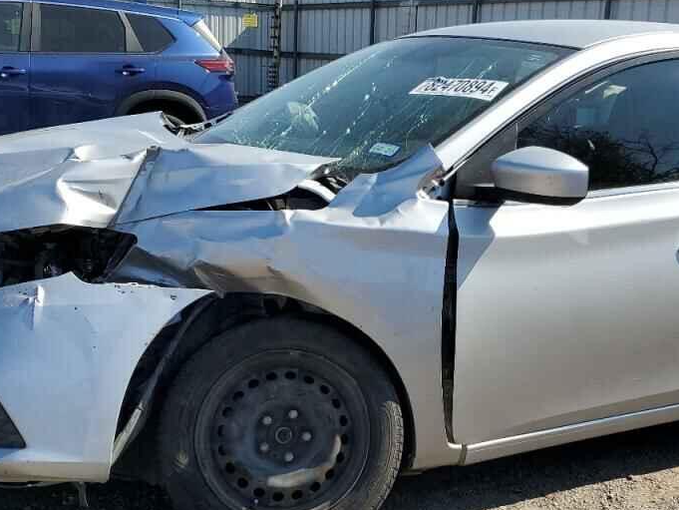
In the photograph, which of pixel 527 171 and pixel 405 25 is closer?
pixel 527 171

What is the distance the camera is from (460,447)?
348 cm

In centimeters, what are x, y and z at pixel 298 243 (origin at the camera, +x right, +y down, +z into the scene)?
(-12, -3, 321)

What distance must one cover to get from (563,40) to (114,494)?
239 centimetres

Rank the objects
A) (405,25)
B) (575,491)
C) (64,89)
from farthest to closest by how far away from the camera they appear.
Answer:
(405,25) > (64,89) > (575,491)

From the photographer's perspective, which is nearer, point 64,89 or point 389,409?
point 389,409

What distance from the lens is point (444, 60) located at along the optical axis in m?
4.14

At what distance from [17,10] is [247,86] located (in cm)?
1128

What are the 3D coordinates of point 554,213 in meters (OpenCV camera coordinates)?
(0.74, -0.14, 3.53)

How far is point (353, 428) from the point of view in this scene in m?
3.32

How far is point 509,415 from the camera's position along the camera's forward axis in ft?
11.5

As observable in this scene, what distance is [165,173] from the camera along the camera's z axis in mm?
3406

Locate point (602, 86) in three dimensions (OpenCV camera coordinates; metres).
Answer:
(0.96, -0.62, 3.78)

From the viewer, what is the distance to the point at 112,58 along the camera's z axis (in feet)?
35.3

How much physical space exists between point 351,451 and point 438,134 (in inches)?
44.1

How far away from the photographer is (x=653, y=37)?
401 centimetres

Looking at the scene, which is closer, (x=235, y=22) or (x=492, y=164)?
(x=492, y=164)

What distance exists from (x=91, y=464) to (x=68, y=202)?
0.78 meters

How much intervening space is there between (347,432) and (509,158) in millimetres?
1032

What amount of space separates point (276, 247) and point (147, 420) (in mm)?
678

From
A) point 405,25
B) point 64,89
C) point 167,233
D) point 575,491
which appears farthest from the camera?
point 405,25

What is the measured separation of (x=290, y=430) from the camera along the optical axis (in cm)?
328

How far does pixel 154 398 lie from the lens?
325cm
